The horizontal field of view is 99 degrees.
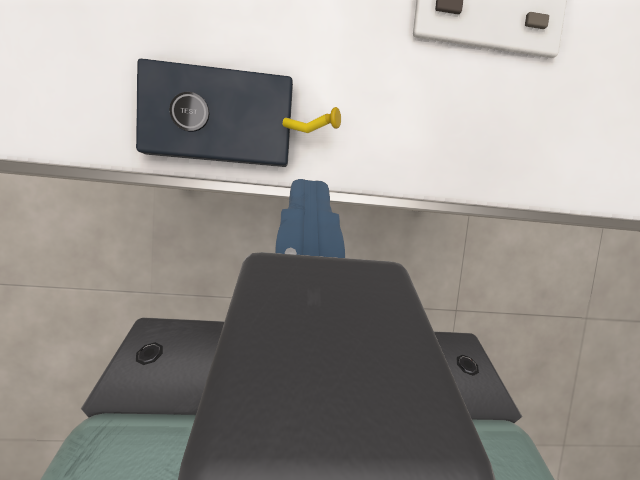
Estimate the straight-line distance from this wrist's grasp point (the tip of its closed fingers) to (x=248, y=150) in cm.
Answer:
16.5

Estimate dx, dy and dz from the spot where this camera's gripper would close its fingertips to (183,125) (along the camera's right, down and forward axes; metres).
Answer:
(-0.137, -0.091, 0.121)

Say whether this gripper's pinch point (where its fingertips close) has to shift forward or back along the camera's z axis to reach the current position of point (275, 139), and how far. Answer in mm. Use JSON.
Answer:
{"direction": "forward", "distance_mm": 133}

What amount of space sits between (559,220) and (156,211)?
111.2 cm

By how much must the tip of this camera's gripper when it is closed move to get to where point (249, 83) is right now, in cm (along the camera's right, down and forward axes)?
(-6.8, -13.8, 12.5)

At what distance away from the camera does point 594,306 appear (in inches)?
46.74

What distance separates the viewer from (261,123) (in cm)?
29.6

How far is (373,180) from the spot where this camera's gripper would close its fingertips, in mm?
184

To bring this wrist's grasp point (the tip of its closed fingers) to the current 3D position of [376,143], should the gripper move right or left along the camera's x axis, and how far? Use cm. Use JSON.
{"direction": "right", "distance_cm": 7.4}

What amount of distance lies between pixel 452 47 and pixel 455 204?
0.604 ft

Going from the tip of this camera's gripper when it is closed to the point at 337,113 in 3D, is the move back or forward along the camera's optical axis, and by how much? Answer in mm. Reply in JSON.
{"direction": "forward", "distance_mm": 104}

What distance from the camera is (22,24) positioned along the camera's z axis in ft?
0.93

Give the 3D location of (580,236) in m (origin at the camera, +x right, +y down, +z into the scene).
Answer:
(1.092, -0.015, 1.150)

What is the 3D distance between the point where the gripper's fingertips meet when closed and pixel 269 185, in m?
0.16

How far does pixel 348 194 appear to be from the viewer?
325 mm

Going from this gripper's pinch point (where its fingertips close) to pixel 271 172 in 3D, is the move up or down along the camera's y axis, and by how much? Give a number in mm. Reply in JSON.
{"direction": "up", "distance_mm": 50}

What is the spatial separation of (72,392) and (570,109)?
1.60 m

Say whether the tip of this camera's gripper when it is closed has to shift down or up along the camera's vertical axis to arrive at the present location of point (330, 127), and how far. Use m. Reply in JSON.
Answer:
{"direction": "up", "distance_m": 0.103}

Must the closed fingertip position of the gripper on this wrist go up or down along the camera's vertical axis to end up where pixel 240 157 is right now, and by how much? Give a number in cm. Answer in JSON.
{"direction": "up", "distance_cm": 6.1}

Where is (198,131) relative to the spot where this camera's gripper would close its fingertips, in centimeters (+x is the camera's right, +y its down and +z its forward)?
(-12.3, -8.7, 12.6)
